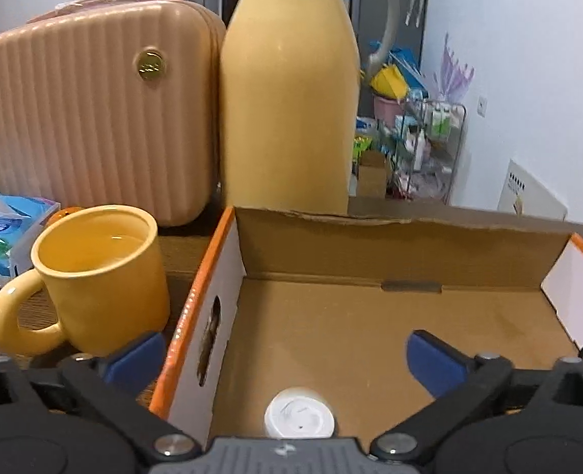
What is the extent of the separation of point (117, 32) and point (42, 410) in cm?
32.2

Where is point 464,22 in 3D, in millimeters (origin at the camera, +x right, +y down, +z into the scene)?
(937, -1159, 1671)

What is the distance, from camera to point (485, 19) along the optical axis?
1.426 m

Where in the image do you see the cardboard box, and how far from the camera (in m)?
[391, 252], 0.314 m

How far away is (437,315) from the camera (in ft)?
0.982

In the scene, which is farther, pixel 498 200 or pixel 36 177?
pixel 498 200

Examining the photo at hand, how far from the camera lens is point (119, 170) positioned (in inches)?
13.59

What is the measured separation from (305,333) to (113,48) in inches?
11.58

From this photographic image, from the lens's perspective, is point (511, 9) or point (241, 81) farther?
point (511, 9)

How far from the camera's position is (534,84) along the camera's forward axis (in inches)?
43.25

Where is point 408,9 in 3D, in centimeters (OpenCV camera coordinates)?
(86.3, -166.2, 234.0)

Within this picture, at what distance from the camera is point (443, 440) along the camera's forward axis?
0.202 ft

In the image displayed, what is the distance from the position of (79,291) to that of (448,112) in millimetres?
1894

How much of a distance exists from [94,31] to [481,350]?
0.426 meters

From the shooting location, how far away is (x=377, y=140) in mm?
2495

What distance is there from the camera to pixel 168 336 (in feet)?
0.874

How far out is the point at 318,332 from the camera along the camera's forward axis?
279 millimetres

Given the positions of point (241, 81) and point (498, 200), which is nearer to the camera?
point (241, 81)
